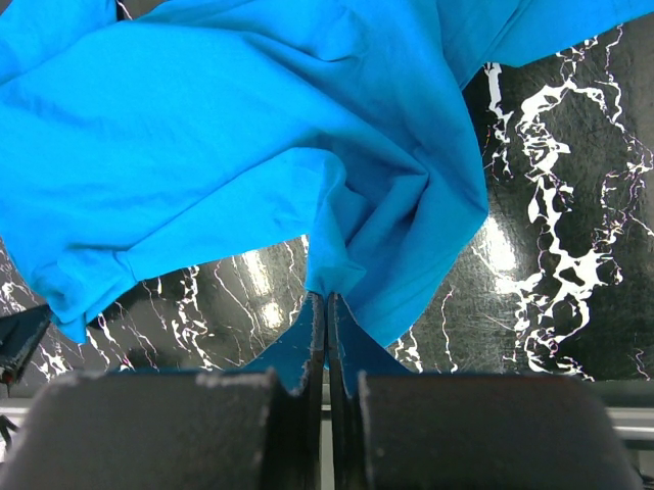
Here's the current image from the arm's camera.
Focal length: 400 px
In this picture, how far from the camera is the surface at 112,182 (m)? A rough figure will do.
=> About 0.36 meters
What's the range from the camera to the surface at 617,323 (m)? A rough figure will do.
=> About 0.28 meters
If I drew a straight line from the surface at 169,327 to the surface at 582,69, how long would it be (m)? A rough figure will do.
=> About 0.42 meters
If you stretched a string from the surface at 434,21 straight to the surface at 112,182, how long would it be (m)? A rough figure will do.
=> About 0.29 meters
In the actual world, the surface at 467,323 is how far from the surface at 617,323 (m)? A rough figure will do.
=> About 0.10 meters
Can you tell how far the surface at 582,69 is from the camera (m)? A rough figure will do.
=> About 0.23 meters
What's nearer the camera in this picture, the surface at 169,327 or the surface at 467,323?
=> The surface at 467,323
Would the surface at 434,21 be more than 0.4 meters from the camera in this shot? Yes or no?
=> No
